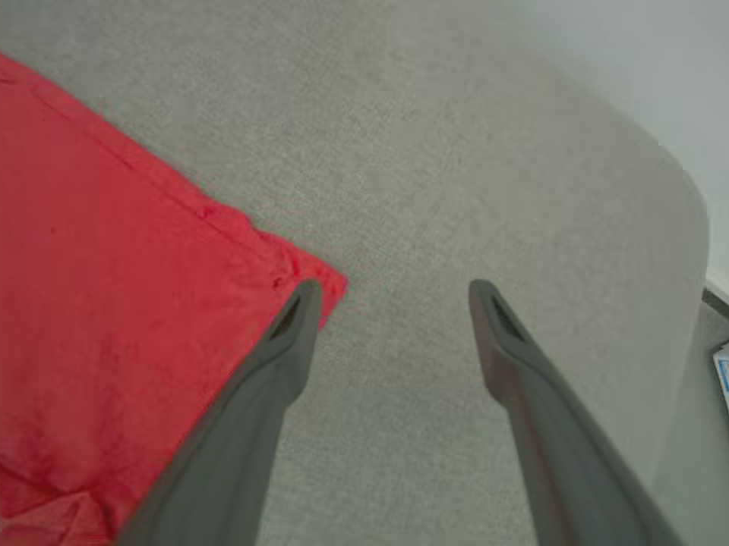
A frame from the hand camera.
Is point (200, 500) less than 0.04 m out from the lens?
no
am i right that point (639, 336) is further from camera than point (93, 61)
yes
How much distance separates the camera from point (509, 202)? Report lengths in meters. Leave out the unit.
0.256
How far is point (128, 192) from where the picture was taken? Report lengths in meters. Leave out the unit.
0.202
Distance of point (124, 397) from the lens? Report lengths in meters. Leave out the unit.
0.191
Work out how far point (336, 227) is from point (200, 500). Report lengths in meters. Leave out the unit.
0.179
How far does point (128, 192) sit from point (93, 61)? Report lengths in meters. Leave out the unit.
0.081
